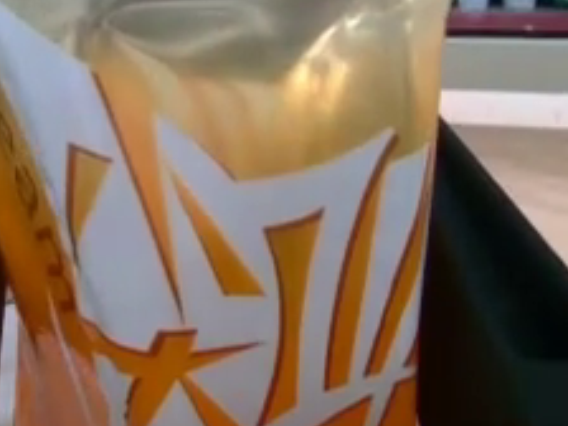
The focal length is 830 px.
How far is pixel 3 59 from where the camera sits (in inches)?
2.99

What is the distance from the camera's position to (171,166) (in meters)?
0.080

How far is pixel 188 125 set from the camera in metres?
0.079

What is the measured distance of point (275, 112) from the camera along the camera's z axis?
0.264 ft

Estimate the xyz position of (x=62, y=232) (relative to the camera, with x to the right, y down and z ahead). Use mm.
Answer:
(-22, 2, 82)

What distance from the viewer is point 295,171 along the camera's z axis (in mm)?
82

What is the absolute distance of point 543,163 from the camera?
1.860 feet

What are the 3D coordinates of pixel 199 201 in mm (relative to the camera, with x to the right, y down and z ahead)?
(-8, -1, 81)

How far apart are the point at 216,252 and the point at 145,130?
0.047 ft

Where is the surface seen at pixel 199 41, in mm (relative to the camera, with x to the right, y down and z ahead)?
(-8, -16, 77)

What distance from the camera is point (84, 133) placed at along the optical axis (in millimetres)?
78

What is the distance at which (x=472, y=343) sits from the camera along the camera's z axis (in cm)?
9.1

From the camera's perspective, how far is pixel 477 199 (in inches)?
4.07
